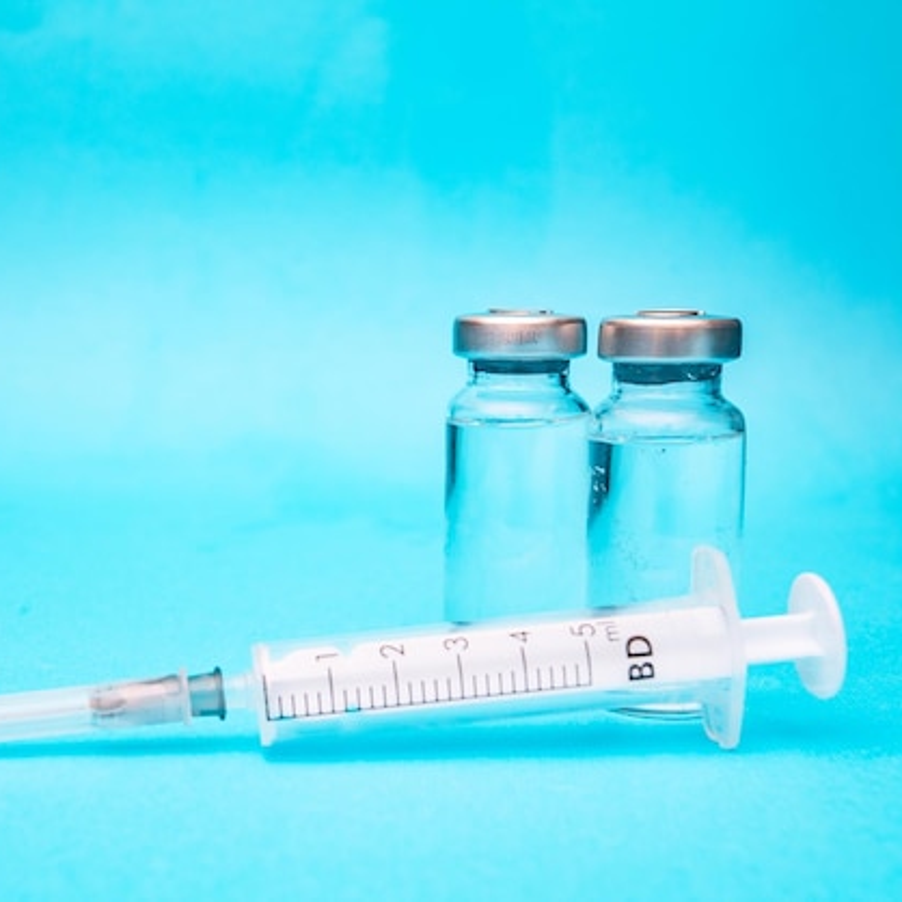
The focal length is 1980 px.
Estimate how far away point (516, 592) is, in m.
0.299
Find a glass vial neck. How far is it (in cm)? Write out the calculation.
Position in the image: (667, 378)
Endpoints: (611, 376), (721, 378)
Apparent size = sqrt((721 - 611)^2 + (378 - 376)^2) = 110 px
Physical size ≈ 1.5 cm
Depth = focal length * physical size / apparent size = 1980 * 1.5 / 110 = 27.0 cm
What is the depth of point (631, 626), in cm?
26.1
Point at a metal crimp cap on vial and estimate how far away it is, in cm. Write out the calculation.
Position in the image: (670, 337)
Endpoints: (598, 337), (741, 337)
Apparent size = 741 - 598 = 143 px
Physical size ≈ 1.9 cm
Depth = focal length * physical size / apparent size = 1980 * 1.9 / 143 = 26.3 cm
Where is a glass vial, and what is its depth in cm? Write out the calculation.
Position in the image: (516, 469)
Endpoints: (510, 613), (521, 311)
Apparent size = sqrt((521 - 510)^2 + (613 - 311)^2) = 302 px
Physical size ≈ 4.5 cm
Depth = focal length * physical size / apparent size = 1980 * 4.5 / 302 = 29.5 cm
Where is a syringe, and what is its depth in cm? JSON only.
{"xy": [406, 678], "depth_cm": 25.8}
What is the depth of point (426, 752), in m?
0.261
